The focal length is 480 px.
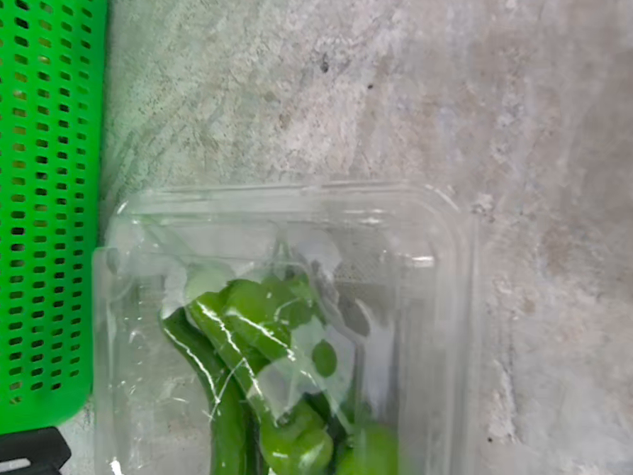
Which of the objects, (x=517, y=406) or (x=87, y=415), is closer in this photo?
(x=517, y=406)

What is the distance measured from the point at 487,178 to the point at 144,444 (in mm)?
221

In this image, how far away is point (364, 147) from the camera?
7.62 inches

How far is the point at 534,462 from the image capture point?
155 millimetres

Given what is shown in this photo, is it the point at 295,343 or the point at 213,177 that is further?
the point at 213,177

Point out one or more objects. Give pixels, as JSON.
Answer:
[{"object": "container", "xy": [451, 308]}]

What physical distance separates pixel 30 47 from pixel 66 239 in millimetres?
86

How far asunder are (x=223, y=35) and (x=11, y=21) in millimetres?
93

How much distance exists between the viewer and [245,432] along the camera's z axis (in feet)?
0.54

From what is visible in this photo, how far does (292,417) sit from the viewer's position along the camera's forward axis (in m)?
0.15

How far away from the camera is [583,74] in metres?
0.15

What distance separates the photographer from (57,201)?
0.817ft

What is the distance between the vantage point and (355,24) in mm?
198

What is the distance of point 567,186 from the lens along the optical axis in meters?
0.16

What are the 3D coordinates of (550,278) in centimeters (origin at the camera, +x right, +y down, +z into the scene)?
(7.6, 1.3, 15.6)

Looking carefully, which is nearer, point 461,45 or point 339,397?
point 339,397

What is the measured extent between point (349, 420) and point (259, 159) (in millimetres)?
118

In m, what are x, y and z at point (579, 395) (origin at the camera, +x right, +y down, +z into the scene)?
(0.083, 0.047, 0.150)
